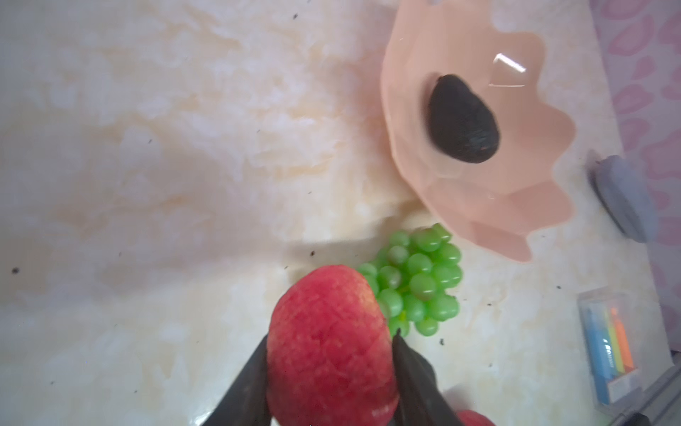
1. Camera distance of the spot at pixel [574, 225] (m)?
0.367
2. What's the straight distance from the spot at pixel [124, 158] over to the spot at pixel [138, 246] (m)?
0.058
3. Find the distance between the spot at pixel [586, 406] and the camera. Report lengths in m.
0.321
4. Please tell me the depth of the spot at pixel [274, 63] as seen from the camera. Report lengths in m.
0.216
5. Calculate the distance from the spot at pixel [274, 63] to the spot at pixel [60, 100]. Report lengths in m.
0.151
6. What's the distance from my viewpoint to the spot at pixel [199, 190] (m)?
0.180
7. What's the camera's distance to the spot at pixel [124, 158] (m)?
0.165
